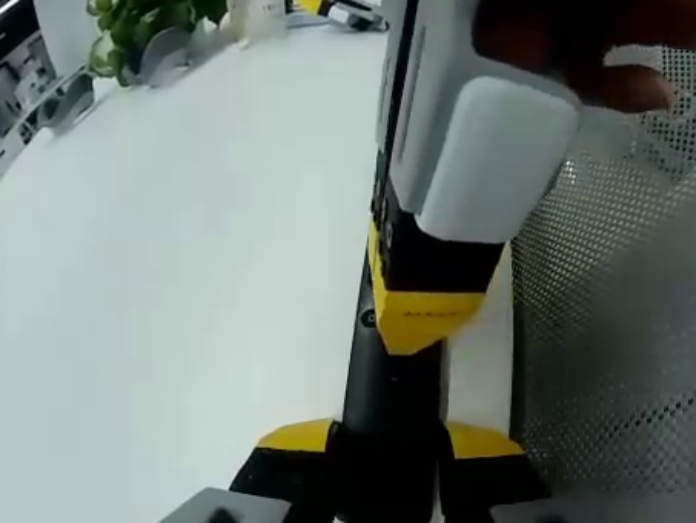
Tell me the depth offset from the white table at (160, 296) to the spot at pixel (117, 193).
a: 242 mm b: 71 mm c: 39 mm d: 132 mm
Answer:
b
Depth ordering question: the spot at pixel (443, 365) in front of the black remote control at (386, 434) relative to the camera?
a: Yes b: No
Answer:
b
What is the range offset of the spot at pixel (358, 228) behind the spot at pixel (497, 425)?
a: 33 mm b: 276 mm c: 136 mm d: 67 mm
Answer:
d
